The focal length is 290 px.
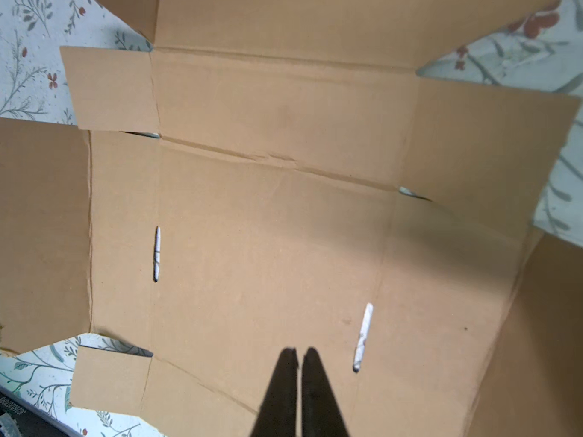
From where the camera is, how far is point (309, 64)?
0.139 m

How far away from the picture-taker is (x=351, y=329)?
0.159m

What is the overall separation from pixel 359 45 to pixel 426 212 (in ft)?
0.260

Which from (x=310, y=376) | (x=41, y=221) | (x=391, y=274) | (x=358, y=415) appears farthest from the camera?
(x=41, y=221)

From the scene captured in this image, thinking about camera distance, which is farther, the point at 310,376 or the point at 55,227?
the point at 55,227

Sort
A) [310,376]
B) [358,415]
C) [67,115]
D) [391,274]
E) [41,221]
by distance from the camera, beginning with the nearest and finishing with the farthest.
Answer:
[310,376] < [391,274] < [358,415] < [41,221] < [67,115]

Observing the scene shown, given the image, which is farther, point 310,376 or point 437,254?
point 437,254

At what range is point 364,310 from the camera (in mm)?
154

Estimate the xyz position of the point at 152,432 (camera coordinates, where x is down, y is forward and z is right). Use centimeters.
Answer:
(16.3, 25.0, -11.3)

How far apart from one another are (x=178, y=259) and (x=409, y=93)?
16.9cm

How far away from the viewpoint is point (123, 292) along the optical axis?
0.230 metres

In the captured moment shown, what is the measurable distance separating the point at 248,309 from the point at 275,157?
9.0cm

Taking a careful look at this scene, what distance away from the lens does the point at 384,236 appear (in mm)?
142

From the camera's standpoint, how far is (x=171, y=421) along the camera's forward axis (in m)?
0.237

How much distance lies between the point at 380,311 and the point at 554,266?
0.074 metres

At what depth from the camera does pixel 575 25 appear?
0.325 feet

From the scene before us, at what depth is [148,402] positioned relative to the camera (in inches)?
9.59

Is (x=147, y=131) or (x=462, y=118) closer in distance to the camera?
(x=462, y=118)

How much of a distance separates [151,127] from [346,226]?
0.449 ft

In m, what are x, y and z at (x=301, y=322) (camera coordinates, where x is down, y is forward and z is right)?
(0.056, 0.171, 0.006)

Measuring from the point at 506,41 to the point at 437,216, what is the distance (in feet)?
0.232

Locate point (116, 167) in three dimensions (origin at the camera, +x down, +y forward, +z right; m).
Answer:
(-0.034, 0.203, -0.122)

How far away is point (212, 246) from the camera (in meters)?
0.187
